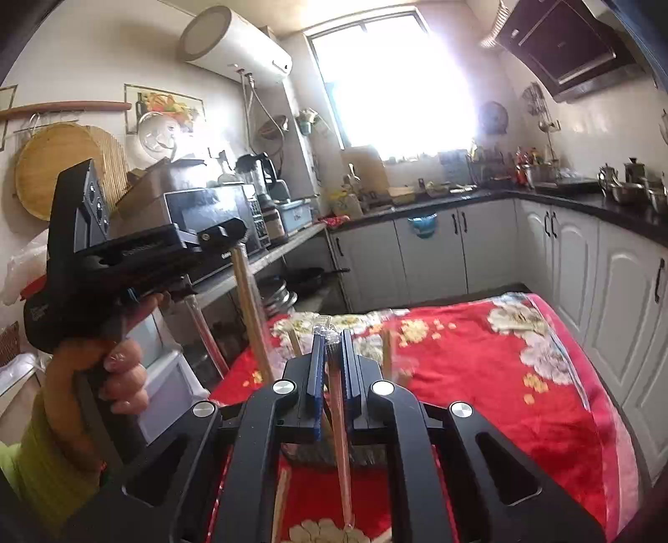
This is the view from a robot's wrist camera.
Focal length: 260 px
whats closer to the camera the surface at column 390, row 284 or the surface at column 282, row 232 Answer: the surface at column 282, row 232
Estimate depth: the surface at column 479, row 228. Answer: ~1.39m
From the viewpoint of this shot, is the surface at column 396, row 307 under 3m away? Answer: yes
